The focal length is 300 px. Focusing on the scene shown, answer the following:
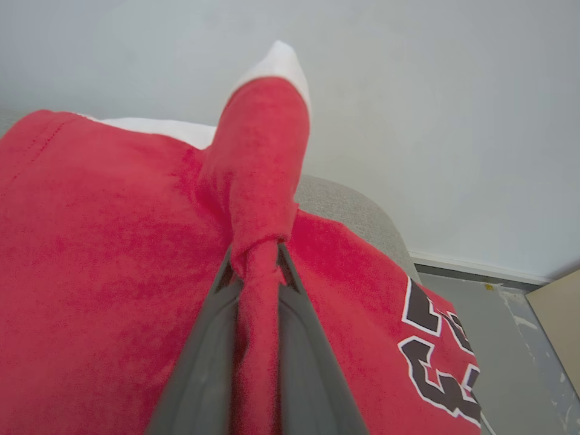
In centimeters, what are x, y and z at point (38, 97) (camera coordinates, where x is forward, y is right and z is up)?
(35.6, -32.1, 15.5)

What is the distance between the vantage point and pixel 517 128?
439 mm

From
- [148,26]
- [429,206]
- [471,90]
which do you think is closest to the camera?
[148,26]

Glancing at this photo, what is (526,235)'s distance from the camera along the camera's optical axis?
60.4cm

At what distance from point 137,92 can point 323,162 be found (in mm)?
270

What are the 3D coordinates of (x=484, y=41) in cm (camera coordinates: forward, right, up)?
(35.9, 22.1, 20.1)

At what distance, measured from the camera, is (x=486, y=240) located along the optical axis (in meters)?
0.61

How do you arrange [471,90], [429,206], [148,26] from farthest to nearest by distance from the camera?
[429,206]
[471,90]
[148,26]

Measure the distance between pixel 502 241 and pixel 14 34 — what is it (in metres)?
0.84

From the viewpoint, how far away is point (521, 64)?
1.241ft

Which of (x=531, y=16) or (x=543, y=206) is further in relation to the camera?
(x=543, y=206)

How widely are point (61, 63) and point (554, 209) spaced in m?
0.79

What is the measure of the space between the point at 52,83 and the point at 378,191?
1.589ft

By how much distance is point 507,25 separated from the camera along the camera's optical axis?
0.35 m

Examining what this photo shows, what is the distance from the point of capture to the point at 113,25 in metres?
0.32

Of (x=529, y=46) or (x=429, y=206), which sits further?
(x=429, y=206)

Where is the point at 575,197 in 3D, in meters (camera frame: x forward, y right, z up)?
(0.534, 0.496, 0.034)

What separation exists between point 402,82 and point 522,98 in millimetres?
168

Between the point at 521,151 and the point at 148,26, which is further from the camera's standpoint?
the point at 521,151

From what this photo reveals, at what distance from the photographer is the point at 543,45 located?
0.36 meters

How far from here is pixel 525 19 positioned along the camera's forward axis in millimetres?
343

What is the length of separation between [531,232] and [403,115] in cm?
40.3

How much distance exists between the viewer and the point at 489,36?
1.165 feet
